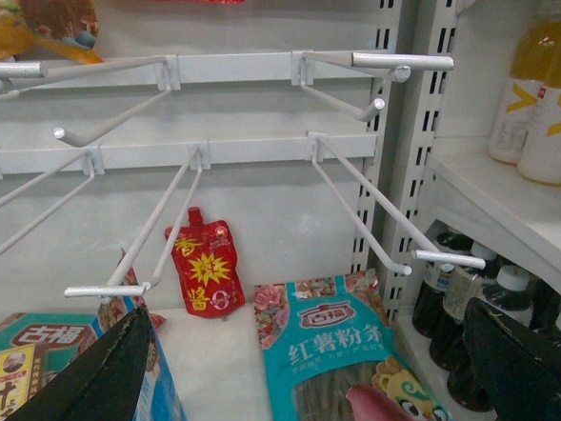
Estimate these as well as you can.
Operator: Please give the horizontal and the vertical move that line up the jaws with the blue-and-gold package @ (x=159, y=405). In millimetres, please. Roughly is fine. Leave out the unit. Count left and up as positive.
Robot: [111, -246]
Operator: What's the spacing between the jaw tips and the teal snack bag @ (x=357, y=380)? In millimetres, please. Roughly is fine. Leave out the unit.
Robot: 369
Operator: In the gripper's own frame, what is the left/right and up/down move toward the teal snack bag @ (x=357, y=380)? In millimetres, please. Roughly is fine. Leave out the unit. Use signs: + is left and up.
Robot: [-91, -287]
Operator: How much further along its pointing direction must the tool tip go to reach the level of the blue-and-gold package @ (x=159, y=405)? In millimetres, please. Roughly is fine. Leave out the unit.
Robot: 154
